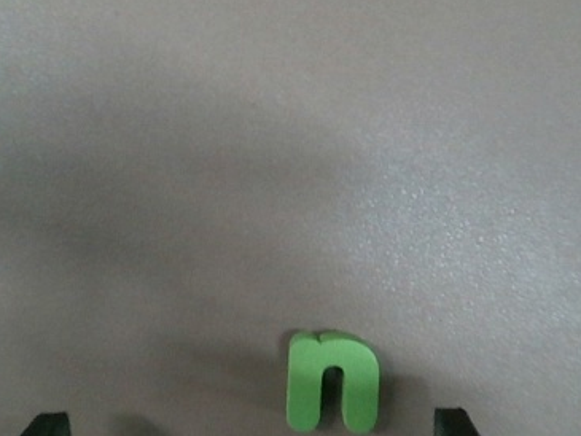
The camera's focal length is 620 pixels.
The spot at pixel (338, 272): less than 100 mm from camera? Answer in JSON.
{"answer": false}
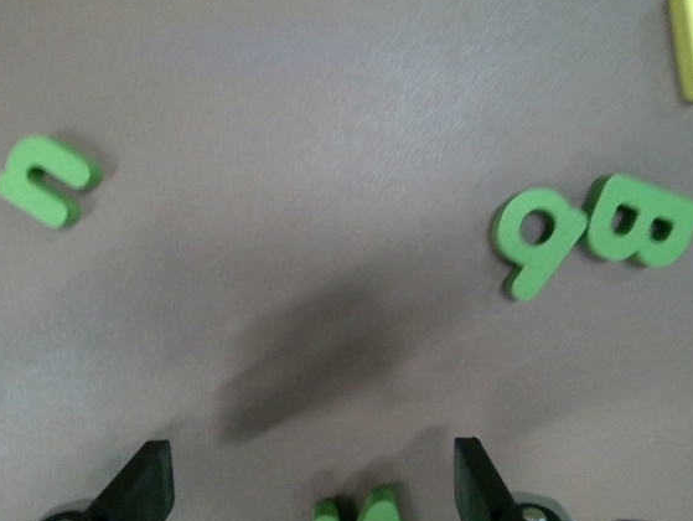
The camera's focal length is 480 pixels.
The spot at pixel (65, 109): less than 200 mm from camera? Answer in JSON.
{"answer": true}
